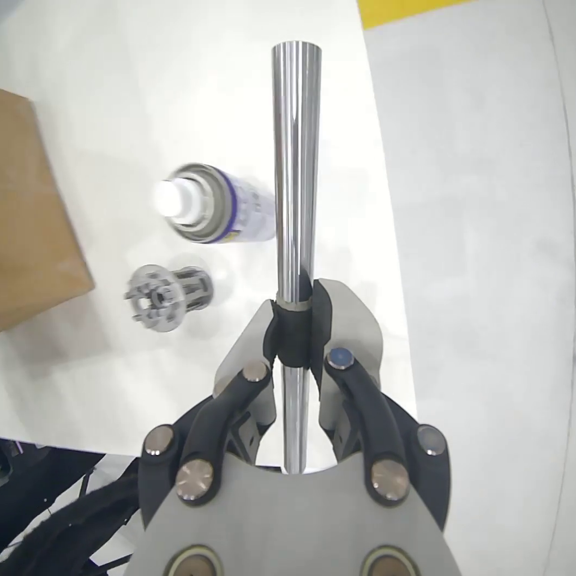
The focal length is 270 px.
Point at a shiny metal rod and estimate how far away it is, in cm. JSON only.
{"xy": [294, 60], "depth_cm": 8.1}
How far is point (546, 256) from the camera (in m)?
0.690
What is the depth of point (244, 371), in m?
0.087
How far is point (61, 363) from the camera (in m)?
0.369
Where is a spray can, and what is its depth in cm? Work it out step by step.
Location: (207, 204)
Edge pixels: (214, 167), (214, 243)
Span in pixels = 243 - 167 = 76 px
True span ≈ 4.2 cm
Distance = focal length * true span / span in pixels = 270 * 4.2 / 76 = 14.9 cm
